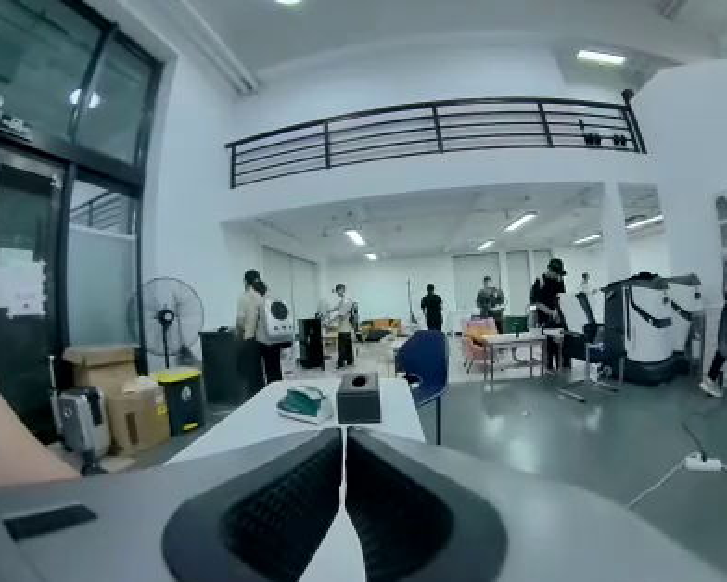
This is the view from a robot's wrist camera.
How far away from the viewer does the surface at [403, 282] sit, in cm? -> 650.8 cm
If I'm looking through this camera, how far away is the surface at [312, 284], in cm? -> 685.5 cm
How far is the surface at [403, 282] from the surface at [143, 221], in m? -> 5.225 m
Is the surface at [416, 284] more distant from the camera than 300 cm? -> yes
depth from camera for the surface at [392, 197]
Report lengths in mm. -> 3442 mm
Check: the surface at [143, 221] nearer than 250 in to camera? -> yes
